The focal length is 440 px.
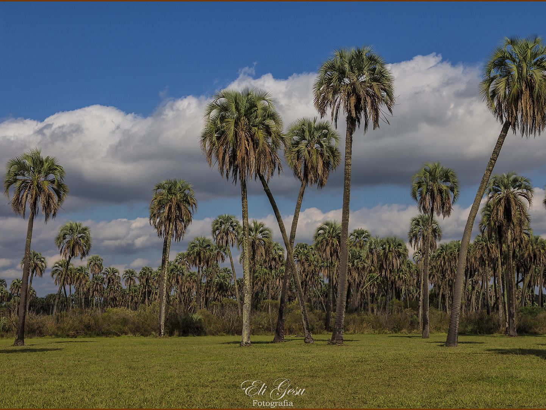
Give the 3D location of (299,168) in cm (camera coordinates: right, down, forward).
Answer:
(182, -251, 3037)

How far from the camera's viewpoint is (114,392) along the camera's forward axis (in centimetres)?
1124

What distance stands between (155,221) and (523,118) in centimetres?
3228

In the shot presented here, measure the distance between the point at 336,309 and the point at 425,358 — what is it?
8003 mm

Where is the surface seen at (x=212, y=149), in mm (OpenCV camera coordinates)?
(-3639, -3348, 26675)

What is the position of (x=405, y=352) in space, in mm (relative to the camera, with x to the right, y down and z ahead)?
(6127, 6841, 20360)

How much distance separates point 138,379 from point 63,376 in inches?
111

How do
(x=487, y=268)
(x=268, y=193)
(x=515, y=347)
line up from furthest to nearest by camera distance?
(x=487, y=268), (x=268, y=193), (x=515, y=347)

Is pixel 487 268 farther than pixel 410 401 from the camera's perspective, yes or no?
Yes

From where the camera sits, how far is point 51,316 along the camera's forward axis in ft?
141

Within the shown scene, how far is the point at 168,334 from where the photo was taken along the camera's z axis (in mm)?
42807

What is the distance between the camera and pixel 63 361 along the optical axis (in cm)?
1847

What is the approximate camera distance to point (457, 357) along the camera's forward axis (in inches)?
708

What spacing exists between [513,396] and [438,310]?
168 feet

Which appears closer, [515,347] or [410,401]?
[410,401]

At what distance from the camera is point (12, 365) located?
1757cm

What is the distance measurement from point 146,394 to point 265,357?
8.60 metres

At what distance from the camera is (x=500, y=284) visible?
47.9 metres

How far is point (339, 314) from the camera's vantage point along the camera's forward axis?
2533 centimetres

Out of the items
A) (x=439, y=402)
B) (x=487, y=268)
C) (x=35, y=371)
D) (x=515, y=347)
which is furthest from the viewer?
(x=487, y=268)

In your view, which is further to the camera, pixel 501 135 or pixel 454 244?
pixel 454 244

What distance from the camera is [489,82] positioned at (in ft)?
81.9

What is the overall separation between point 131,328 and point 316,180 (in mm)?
25767
